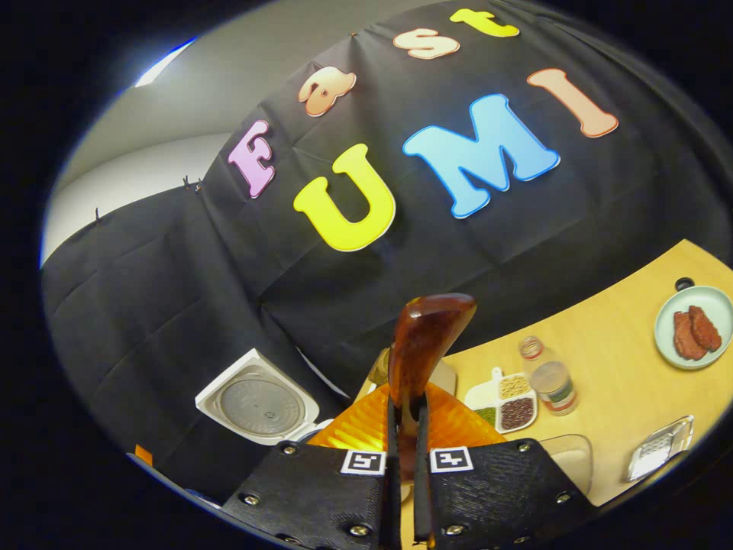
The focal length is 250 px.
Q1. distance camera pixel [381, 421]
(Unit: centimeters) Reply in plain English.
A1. The camera sees pixel [381, 421] at a depth of 9.3 cm.

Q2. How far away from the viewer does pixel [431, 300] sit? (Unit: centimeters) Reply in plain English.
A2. The depth of pixel [431, 300] is 8.1 cm.

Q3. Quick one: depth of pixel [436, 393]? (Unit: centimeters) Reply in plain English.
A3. The range from the camera to pixel [436, 393] is 11.2 cm.

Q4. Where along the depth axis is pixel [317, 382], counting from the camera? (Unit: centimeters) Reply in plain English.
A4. Pixel [317, 382] lies at roughly 105.0 cm from the camera.

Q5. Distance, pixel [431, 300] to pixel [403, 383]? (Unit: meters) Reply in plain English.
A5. The straight-line distance between pixel [431, 300] and pixel [403, 383] is 0.046 m.

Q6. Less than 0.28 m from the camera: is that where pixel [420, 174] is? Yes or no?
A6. no

